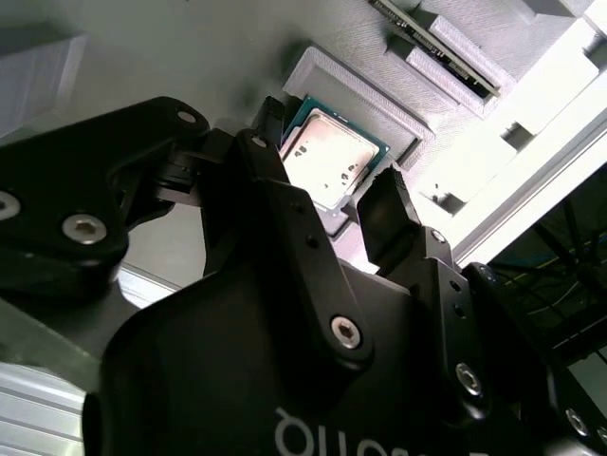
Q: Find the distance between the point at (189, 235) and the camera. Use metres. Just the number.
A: 0.179
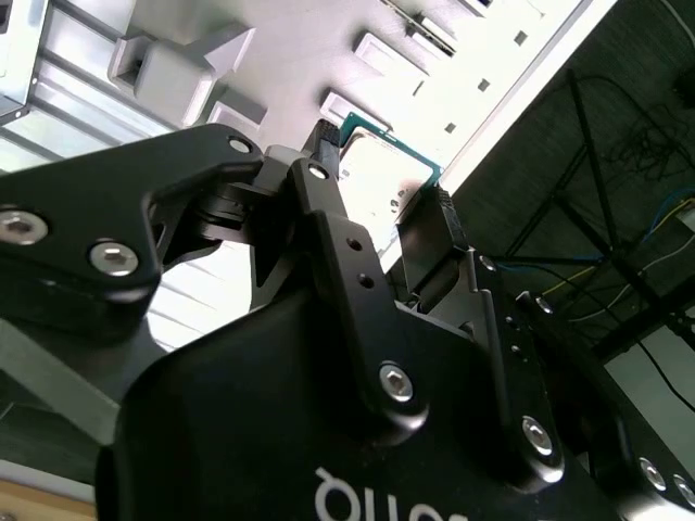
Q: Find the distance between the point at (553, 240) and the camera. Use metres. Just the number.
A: 1.370
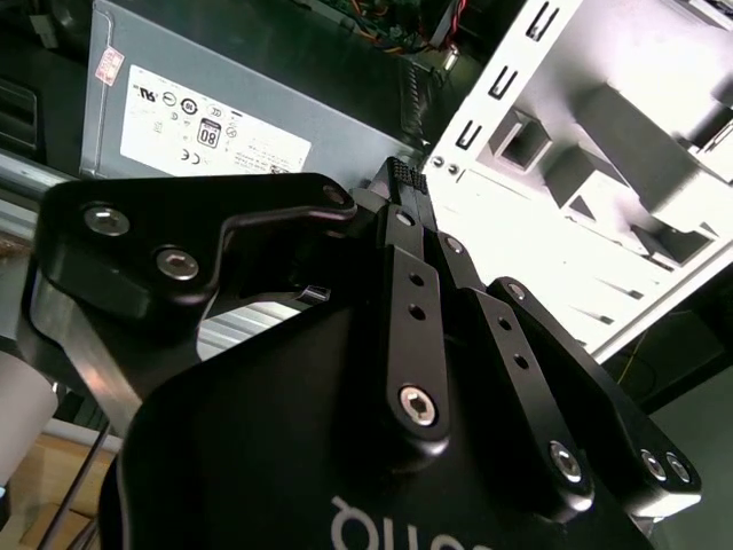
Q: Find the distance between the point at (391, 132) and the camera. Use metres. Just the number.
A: 0.197
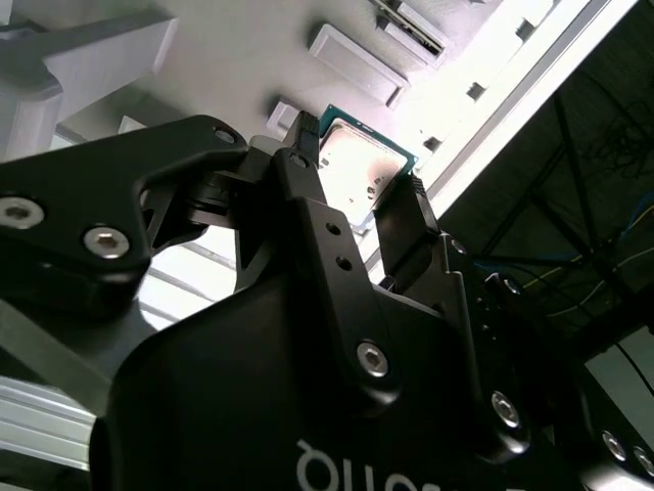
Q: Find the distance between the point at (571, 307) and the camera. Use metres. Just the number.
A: 1.446
